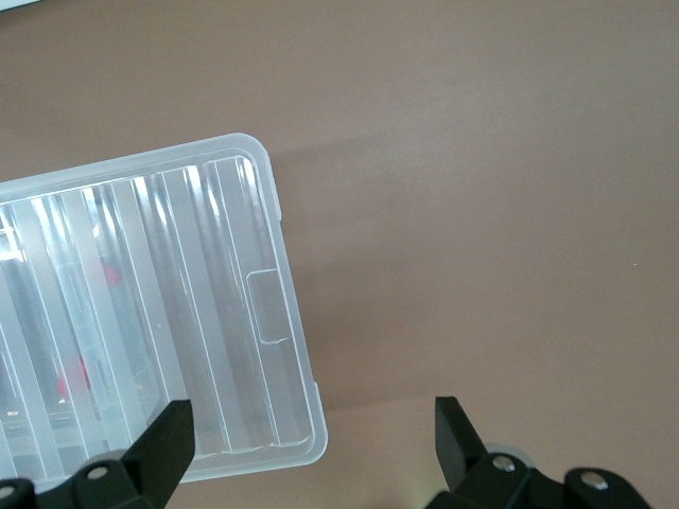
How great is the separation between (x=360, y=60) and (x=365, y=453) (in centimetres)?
61.5

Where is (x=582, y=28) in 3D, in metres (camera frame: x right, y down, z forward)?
(0.337, -0.320, 0.569)

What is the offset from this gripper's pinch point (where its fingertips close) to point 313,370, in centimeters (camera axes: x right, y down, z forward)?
(-3.5, 12.5, 49.8)

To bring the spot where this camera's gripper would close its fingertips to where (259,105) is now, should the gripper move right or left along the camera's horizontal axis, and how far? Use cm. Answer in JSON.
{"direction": "left", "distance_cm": 11.1}

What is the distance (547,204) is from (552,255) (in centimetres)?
7.7

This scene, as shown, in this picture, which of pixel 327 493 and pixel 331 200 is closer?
pixel 331 200

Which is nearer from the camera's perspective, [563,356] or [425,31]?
[425,31]

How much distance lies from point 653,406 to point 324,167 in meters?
0.641

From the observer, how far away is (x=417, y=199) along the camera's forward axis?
0.614 meters

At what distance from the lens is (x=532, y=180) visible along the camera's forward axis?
603mm

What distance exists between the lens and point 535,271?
2.044ft

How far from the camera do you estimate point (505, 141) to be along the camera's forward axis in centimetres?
59.6

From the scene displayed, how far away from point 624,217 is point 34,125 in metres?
0.899

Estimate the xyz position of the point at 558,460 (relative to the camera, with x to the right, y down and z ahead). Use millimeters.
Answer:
(354, 335, 666)

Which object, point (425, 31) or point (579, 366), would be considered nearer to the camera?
point (425, 31)

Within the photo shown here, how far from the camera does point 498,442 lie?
2.185 feet

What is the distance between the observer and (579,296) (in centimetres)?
62.6

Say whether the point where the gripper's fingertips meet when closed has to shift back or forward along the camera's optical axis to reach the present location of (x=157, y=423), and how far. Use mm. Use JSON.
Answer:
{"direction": "back", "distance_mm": 22}

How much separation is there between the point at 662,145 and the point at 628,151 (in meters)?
0.048

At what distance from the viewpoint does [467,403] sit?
659 millimetres

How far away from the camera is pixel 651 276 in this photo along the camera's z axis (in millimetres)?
616

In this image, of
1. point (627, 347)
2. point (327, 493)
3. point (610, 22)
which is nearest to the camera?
point (610, 22)

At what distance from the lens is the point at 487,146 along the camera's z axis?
0.598 meters

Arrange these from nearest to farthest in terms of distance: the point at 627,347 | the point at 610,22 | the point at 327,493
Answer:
1. the point at 610,22
2. the point at 627,347
3. the point at 327,493

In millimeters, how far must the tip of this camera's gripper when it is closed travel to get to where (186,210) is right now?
457

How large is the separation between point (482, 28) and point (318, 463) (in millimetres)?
719

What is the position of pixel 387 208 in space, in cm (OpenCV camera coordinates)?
(6.8, -7.2, 61.8)
